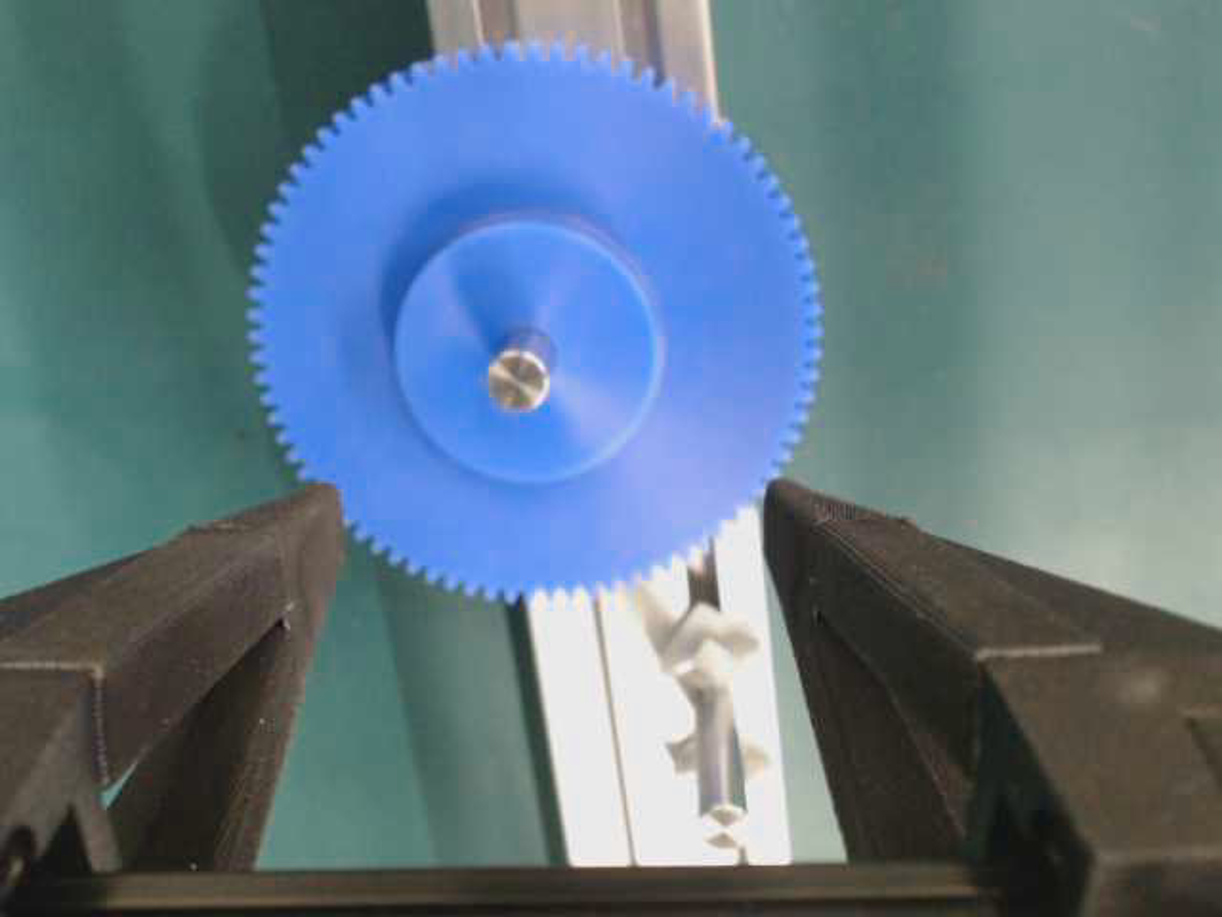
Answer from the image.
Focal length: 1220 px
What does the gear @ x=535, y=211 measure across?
Approximately 11.8 centimeters.

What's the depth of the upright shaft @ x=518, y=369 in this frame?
Approximately 22.8 centimeters.

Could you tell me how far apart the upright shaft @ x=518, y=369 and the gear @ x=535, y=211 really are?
Approximately 3.5 centimeters.

